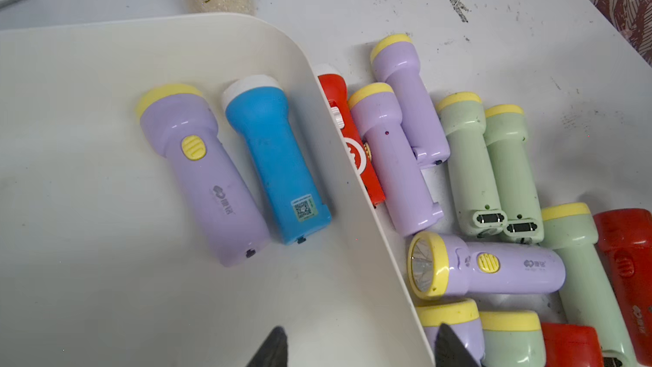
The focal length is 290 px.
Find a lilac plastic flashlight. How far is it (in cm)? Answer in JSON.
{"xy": [178, 121], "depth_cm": 19.3}
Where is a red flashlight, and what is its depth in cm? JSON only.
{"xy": [627, 235], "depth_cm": 25.9}
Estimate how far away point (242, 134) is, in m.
0.22
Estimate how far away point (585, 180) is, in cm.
32.6
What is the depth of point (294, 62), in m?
0.21
